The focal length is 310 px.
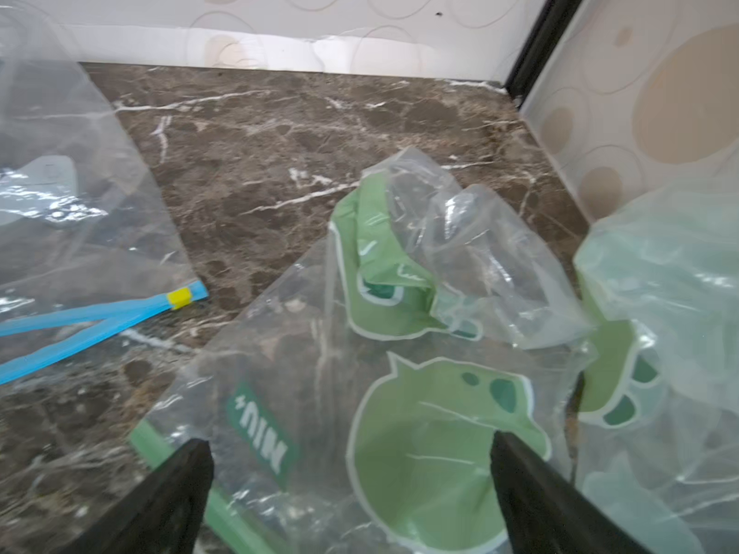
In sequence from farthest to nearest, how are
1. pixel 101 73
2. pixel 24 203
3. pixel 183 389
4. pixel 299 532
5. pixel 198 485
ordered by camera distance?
pixel 101 73, pixel 24 203, pixel 183 389, pixel 299 532, pixel 198 485

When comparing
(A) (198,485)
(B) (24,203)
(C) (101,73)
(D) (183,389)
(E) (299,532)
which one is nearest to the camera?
(A) (198,485)

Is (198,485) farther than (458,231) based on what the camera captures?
No

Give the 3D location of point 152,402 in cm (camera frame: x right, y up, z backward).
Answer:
(-13.8, -7.4, -18.8)

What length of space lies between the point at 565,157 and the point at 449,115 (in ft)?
0.585

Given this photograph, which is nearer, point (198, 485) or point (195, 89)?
point (198, 485)

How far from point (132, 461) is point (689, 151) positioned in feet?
1.669

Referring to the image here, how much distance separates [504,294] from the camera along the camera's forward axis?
7.53 inches

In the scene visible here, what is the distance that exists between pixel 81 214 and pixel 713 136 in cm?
55.4

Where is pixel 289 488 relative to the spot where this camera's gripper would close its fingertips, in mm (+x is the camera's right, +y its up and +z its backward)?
(-42, -65, -83)

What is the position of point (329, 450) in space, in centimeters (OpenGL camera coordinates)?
(-2.6, -10.0, -19.2)

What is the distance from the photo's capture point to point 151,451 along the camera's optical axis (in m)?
0.173

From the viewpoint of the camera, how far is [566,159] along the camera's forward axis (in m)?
0.442

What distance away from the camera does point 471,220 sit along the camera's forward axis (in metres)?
0.209

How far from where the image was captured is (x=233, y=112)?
0.336 meters

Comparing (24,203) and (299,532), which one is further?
(24,203)

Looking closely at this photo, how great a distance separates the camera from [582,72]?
0.415 metres

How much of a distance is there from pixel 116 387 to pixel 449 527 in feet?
0.679

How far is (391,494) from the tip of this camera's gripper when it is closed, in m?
0.080

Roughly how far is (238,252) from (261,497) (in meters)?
0.163

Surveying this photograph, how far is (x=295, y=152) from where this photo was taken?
0.320m

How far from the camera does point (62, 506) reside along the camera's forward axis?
0.511 ft

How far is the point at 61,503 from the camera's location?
0.156 metres

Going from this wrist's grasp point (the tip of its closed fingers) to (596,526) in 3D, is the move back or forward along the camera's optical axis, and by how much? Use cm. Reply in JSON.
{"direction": "back", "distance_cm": 3.1}

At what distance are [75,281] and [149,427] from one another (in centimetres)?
12.2

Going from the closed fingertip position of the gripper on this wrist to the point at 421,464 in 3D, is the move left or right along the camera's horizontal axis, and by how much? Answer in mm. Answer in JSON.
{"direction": "right", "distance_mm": 32}

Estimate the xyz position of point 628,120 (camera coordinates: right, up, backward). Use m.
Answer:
(0.288, 0.164, -0.364)
